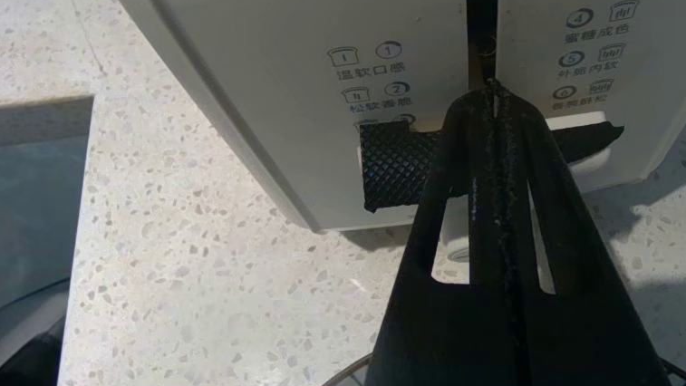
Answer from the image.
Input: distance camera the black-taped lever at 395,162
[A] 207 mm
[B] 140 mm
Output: [B]
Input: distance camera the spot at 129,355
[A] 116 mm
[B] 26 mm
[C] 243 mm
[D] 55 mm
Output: [C]
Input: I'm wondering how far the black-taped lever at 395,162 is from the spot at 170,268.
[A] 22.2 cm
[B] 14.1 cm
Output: [B]
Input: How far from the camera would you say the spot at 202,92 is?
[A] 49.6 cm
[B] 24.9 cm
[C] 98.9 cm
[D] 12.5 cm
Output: [D]
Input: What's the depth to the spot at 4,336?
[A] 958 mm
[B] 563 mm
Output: [A]
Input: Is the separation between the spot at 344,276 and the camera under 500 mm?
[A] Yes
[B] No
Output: [A]
